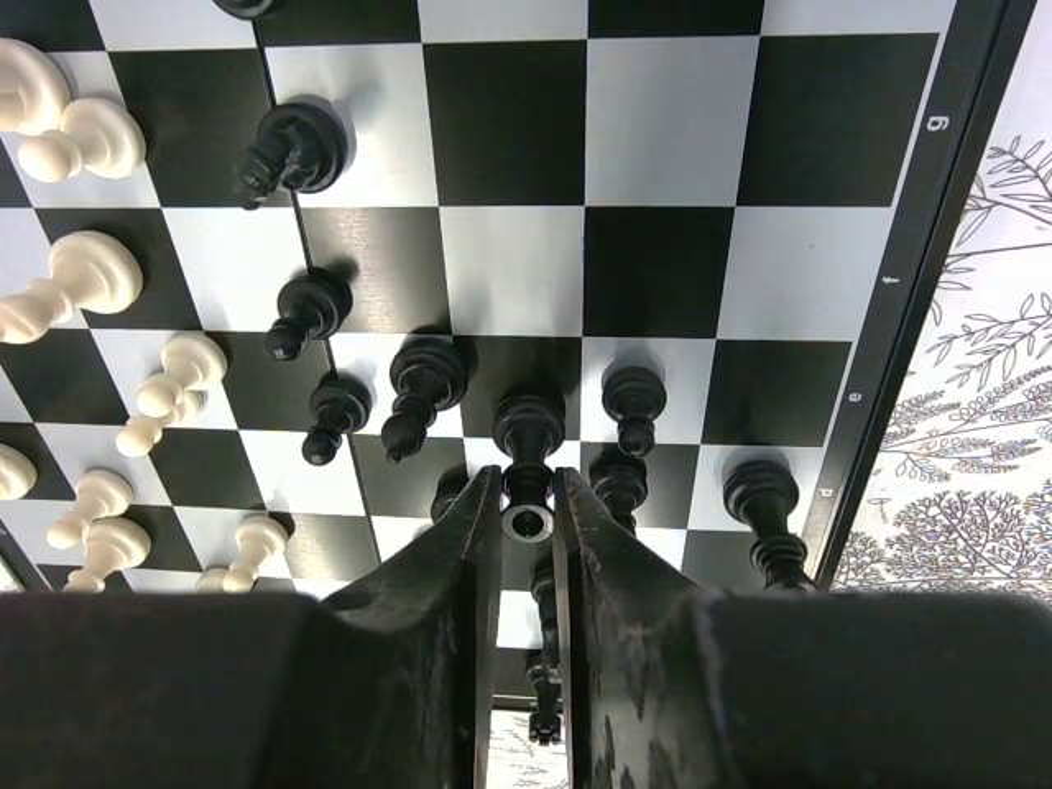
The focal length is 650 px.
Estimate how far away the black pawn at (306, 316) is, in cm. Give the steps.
Actual size ≈ 1.5 cm
Edges: (285, 284), (321, 339)
Size in pixels = √((321 − 285)² + (339 − 284)²) = 66 px
Depth = focal length × actual size ÷ size in pixels = 650 × 1.5 ÷ 66 = 14.8 cm
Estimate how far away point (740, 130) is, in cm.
12.6
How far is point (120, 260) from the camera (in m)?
0.148
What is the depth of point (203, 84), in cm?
13.0
